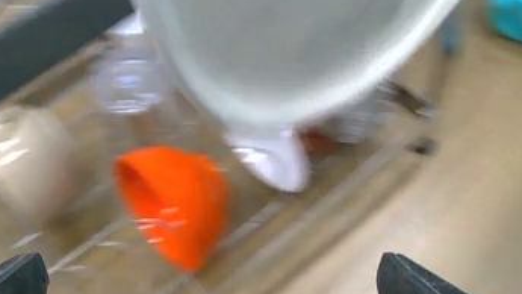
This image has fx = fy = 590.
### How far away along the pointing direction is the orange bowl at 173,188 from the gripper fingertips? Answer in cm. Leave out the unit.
20.7

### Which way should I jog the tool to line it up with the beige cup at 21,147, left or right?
left

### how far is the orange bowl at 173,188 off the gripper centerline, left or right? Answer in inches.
left by 1.6

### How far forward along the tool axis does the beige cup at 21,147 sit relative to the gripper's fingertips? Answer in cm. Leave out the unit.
24.0

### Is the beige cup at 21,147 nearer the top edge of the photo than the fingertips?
yes

